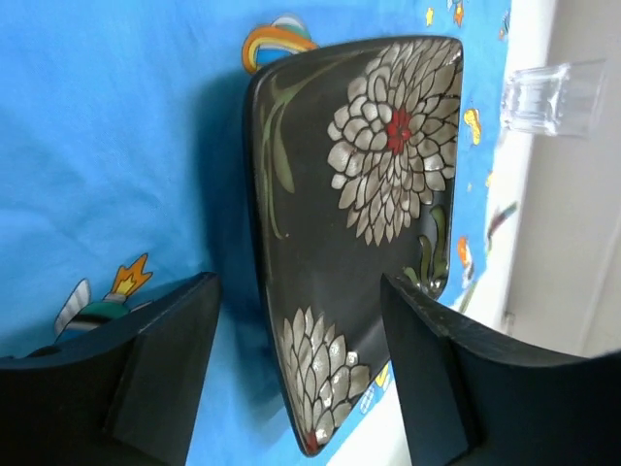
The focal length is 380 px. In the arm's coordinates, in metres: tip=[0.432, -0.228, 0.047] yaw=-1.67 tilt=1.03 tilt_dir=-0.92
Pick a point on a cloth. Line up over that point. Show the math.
Cloth: at (123, 186)
Spot straight below the gripper: (275, 272)
Gap right in the picture ≈ -0.051 m
Gap up in the picture ≈ 0.040 m
Picture right, in the arm's axes = (cos(yaw), sin(yaw)) = (cos(-1.67), sin(-1.67)) = (-0.099, -0.995)
Picture up, in the arm's axes = (-sin(yaw), cos(yaw)) = (0.995, -0.099)
Move = gap right × picture right + gap up × picture up = -0.051 × (-0.099, -0.995) + 0.040 × (0.995, -0.099) = (0.045, 0.047) m
Goal = tip + move = (0.432, -0.228) + (0.045, 0.047) = (0.477, -0.181) m
Length of the move = √(0.045² + 0.047²) = 0.065 m
Lined up before the move (within 0.02 m)? 0.065 ≥ 0.02, so no
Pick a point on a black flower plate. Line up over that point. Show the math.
Black flower plate: at (352, 123)
Spot straight below the gripper: (275, 272)
Gap right in the picture ≈ 0.062 m
Gap up in the picture ≈ 0.059 m
Picture right, in the arm's axes = (cos(yaw), sin(yaw)) = (cos(-1.67), sin(-1.67)) = (-0.099, -0.995)
Picture up, in the arm's axes = (-sin(yaw), cos(yaw)) = (0.995, -0.099)
Move = gap right × picture right + gap up × picture up = 0.062 × (-0.099, -0.995) + 0.059 × (0.995, -0.099) = (0.053, -0.068) m
Goal = tip + move = (0.432, -0.228) + (0.053, -0.068) = (0.485, -0.296) m
Length of the move = √(0.053² + (-0.068)²) = 0.086 m
Lined up before the move (within 0.02 m)? 0.086 ≥ 0.02, so no
